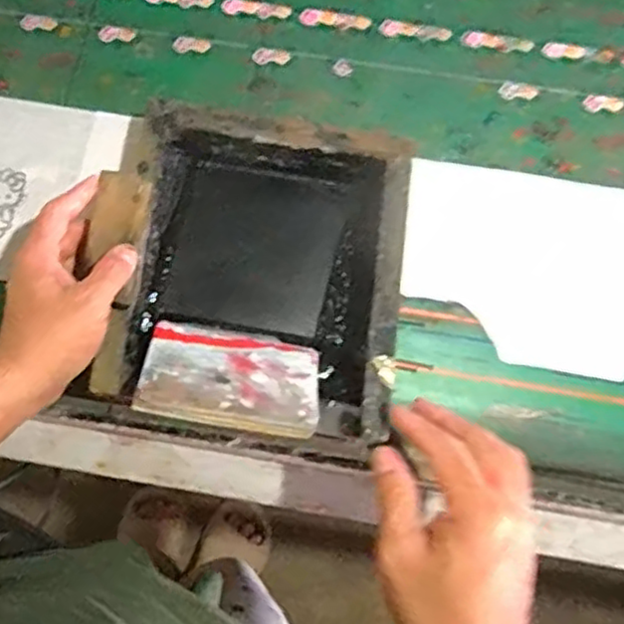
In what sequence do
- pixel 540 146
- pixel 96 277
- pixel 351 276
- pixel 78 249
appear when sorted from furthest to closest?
1. pixel 540 146
2. pixel 351 276
3. pixel 78 249
4. pixel 96 277

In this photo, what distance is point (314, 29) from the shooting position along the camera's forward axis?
25.77 inches

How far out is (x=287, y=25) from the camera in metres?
0.651

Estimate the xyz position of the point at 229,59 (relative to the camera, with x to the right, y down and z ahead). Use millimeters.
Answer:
(-79, -241, 633)

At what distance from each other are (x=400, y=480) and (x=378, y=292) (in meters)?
0.160

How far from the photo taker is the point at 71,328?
44.2 centimetres

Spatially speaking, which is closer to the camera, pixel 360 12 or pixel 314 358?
pixel 314 358

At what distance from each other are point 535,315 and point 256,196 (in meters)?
0.256

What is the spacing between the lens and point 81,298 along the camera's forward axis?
44.8cm

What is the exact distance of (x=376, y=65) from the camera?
65.6 centimetres

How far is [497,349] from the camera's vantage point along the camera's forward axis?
0.608 metres

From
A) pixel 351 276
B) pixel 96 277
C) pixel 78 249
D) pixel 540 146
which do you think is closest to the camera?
pixel 96 277

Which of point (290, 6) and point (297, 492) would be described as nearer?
point (297, 492)

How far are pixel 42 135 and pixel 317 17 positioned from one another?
28.7 centimetres

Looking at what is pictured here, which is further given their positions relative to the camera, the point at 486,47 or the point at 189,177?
the point at 486,47

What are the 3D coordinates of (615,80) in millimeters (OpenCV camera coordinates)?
(279, -221, 685)

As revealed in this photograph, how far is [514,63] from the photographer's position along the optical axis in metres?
0.675

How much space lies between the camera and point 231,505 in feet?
4.596

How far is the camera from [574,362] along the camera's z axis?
613mm

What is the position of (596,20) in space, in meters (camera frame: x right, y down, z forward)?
(0.271, -0.286, 0.702)

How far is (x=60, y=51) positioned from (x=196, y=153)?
6.99 inches

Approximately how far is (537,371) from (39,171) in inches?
17.94

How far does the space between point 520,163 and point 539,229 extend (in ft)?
0.205
